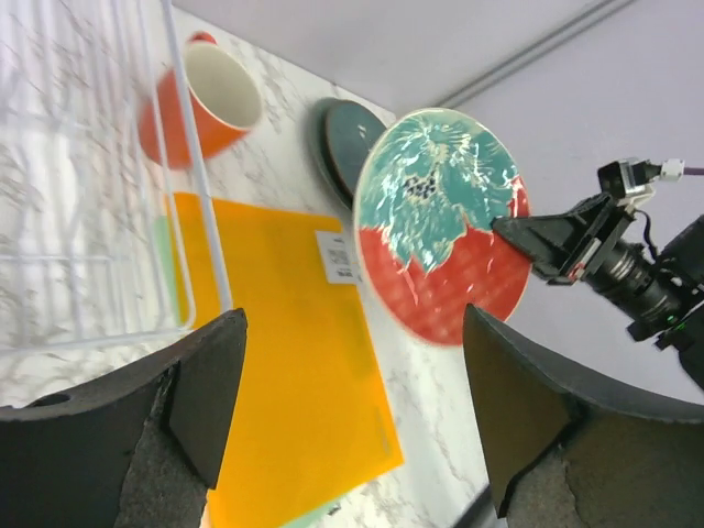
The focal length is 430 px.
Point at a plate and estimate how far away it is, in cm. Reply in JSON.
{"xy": [438, 176], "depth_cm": 40.2}
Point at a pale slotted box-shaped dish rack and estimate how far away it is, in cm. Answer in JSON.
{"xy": [86, 283], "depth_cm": 32.7}
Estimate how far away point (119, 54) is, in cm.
41.7
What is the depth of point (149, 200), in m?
0.392
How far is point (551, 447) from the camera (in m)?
0.080
